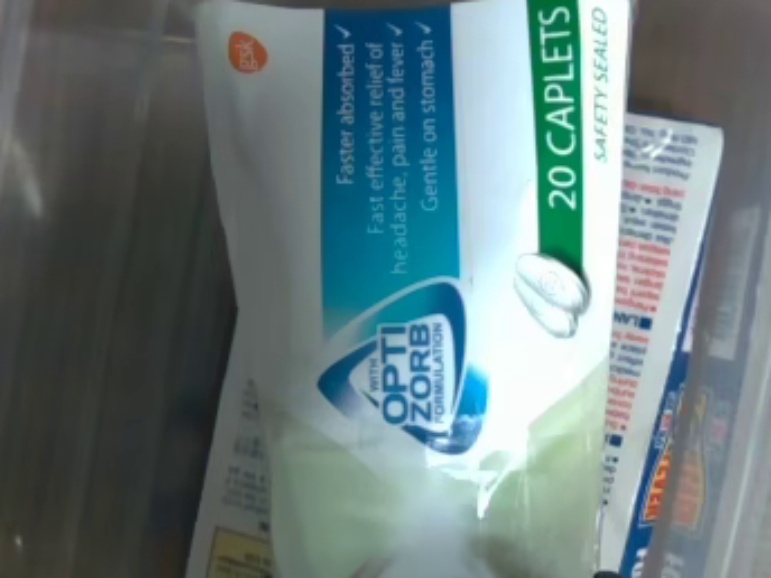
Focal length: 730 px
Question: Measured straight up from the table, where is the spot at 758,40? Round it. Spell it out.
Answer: zero centimetres

